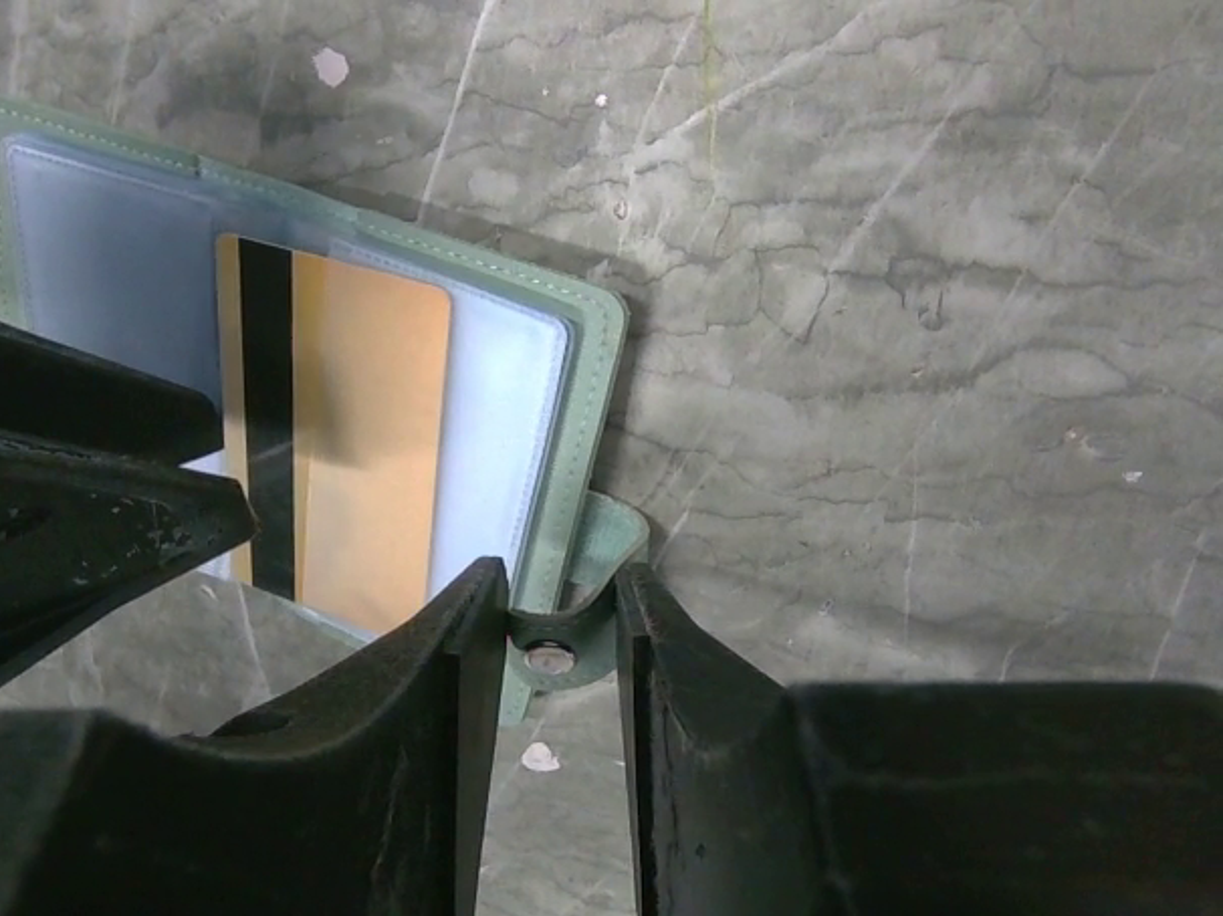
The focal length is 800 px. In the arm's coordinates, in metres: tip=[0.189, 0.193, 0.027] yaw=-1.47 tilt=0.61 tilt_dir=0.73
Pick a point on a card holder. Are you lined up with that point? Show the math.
Card holder: at (107, 220)
Where the gripper would land if lowered straight down: (608, 531)
Offset right in the picture: about -0.120 m
Offset up in the picture: about 0.057 m
Picture right, in the arm's axes = (cos(yaw), sin(yaw)) = (cos(-1.47), sin(-1.47)) = (0.101, -0.995)
Picture up, in the arm's axes = (-sin(yaw), cos(yaw)) = (0.995, 0.101)
Move = offset right * picture right + offset up * picture up = -0.120 * (0.101, -0.995) + 0.057 * (0.995, 0.101) = (0.045, 0.125) m
New position = tip + move = (0.189, 0.193) + (0.045, 0.125) = (0.234, 0.318) m
Distance to move = sqrt(0.045^2 + 0.125^2) = 0.133 m
Lined up (within 0.02 m)? 0.133 >= 0.02, so no
